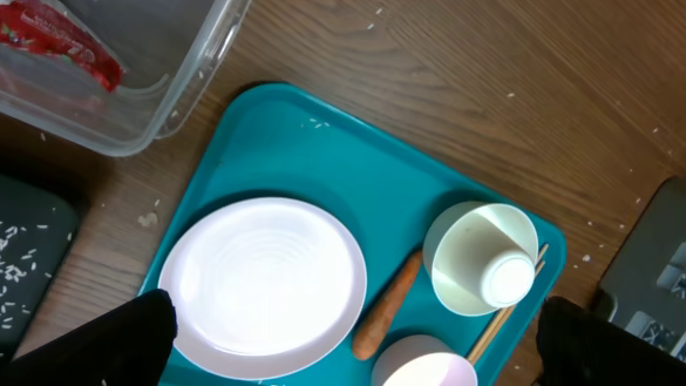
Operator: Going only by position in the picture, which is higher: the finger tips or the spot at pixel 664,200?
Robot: the spot at pixel 664,200
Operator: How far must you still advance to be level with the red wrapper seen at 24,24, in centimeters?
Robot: approximately 18.7 cm
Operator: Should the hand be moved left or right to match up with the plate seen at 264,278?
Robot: left
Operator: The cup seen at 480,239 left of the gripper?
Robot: no
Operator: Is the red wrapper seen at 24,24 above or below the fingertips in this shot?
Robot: above
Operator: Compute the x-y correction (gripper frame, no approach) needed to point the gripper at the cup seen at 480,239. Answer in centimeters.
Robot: right by 11.3 cm and down by 13.5 cm
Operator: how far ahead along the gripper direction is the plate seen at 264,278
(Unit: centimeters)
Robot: approximately 21.1 cm
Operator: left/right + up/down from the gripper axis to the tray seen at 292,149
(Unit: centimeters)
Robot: left by 5.8 cm and down by 5.8 cm
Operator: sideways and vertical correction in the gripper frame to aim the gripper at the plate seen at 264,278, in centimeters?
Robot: left by 8.8 cm and down by 17.5 cm
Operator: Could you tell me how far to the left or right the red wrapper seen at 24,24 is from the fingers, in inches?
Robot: left by 8.4 in
